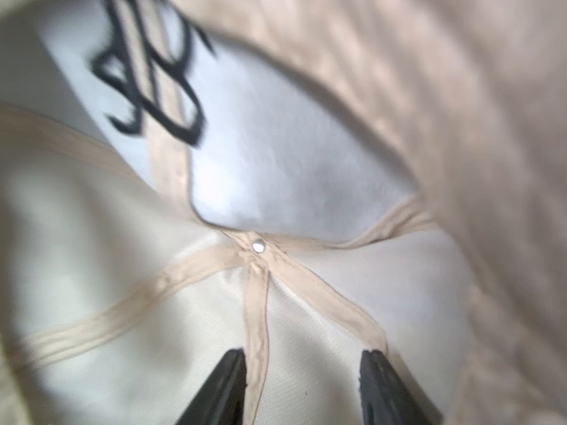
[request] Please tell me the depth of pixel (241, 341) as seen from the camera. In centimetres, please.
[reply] Close to 17.1 cm.
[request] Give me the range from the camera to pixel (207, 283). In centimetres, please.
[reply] It's roughly 17.8 cm from the lens.
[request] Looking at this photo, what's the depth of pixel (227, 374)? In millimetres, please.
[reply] 83 mm.
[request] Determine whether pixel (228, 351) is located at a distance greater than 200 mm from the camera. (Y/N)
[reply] N.
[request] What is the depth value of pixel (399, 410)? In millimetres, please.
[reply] Looks like 69 mm.
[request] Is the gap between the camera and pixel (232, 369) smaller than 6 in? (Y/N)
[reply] Y.
